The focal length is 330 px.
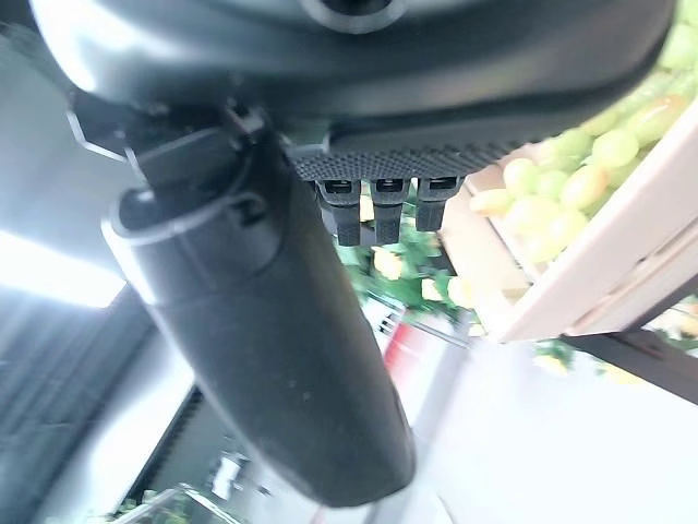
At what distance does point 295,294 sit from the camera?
0.062 metres

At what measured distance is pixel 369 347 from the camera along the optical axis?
0.269 feet

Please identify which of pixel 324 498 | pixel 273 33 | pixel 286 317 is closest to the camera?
pixel 273 33

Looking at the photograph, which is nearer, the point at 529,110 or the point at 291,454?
the point at 529,110

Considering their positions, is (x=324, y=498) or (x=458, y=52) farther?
(x=324, y=498)

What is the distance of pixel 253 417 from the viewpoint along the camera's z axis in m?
0.070

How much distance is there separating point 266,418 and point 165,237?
0.044 metres

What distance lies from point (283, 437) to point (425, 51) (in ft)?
0.254

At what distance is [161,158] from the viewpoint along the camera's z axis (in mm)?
48

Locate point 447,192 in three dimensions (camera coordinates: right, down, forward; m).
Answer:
(0.038, -0.030, 0.122)

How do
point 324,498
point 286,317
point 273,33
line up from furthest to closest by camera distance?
point 324,498, point 286,317, point 273,33

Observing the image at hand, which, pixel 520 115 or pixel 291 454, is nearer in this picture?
pixel 520 115

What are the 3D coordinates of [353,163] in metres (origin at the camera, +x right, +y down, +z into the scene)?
(0.002, -0.022, 0.065)

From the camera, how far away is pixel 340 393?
7.5 cm

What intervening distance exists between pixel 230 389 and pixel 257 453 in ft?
0.073

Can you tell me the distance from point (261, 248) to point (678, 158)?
0.135 m

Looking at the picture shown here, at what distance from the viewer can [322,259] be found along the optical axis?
67 mm

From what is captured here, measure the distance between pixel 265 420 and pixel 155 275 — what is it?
0.128 feet

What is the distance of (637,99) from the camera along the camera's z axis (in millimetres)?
231

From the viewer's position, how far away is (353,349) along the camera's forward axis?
7.6 cm

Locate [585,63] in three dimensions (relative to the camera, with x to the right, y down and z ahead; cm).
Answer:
(3.2, -2.7, 4.3)

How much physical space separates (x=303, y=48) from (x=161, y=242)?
0.034 metres

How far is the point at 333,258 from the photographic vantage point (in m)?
0.072
